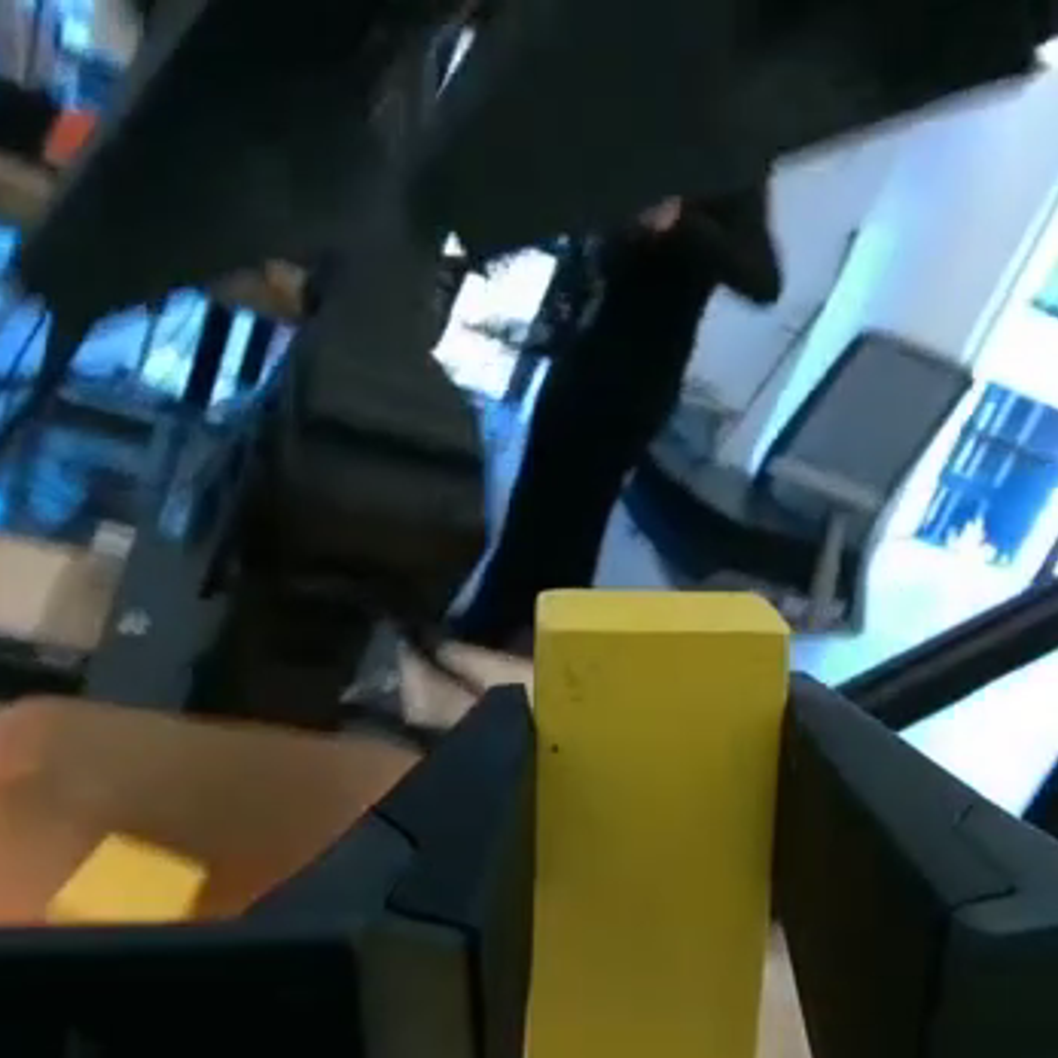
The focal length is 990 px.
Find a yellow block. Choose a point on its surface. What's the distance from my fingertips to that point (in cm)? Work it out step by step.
Where the fingertips would meet: at (635, 732), depth ≈ 11.0 cm
Yellow block: at (138, 882), depth ≈ 26.0 cm
Forward = object depth - fingertip depth = 26.0 - 11.0 = 15.0 cm
Right of the fingertips ≈ -11.7 cm
Down from the fingertips ≈ 6.6 cm
Total distance = √(forward² + right² + down²) = √(15.0² + (-11.7)² + 6.6²) = 20.1 cm
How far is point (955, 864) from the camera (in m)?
0.065
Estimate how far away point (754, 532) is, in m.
2.230
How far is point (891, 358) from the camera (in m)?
2.320
